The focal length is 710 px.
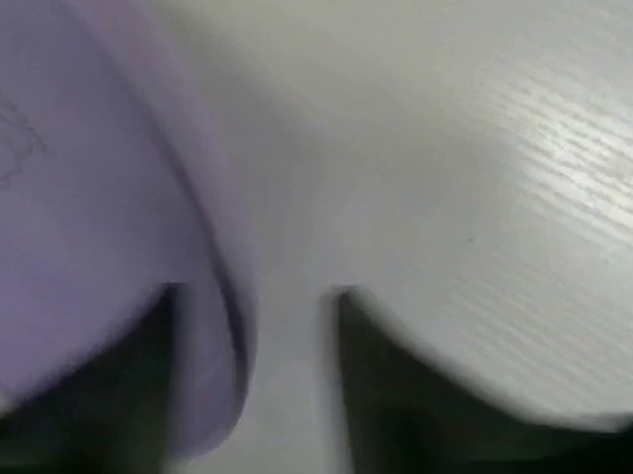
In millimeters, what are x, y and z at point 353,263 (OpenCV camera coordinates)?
(13, 10, 271)

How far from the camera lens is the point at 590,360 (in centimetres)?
25.5

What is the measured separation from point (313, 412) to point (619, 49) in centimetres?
17.3

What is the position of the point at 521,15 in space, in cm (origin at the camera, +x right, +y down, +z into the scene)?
(7.2, -7.8, 24.9)

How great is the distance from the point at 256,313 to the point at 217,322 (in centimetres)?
13.1

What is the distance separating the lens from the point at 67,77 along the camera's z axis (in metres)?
0.146

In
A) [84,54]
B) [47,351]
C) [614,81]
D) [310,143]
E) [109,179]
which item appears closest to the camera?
[84,54]

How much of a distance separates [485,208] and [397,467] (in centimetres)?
19.9

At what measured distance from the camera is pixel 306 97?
269 millimetres

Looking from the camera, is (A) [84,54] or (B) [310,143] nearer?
(A) [84,54]

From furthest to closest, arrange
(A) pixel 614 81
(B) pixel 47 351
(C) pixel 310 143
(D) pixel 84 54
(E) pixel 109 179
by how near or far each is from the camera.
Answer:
(C) pixel 310 143
(A) pixel 614 81
(B) pixel 47 351
(E) pixel 109 179
(D) pixel 84 54

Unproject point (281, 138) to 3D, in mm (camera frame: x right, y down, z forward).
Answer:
(-14, -38, 273)

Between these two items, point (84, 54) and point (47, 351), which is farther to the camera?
point (47, 351)

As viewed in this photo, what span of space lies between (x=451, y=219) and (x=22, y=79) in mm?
160

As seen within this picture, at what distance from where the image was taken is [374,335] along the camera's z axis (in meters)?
0.114

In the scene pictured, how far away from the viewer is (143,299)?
0.552ft

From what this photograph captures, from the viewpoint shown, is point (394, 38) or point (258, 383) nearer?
point (394, 38)

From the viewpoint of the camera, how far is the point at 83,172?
16.2 cm

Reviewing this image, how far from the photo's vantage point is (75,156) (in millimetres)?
161

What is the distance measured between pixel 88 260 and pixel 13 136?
3.6cm

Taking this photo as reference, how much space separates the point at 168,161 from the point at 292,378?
15.9 centimetres

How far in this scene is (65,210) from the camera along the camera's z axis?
174mm

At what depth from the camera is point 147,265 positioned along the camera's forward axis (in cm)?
16.2
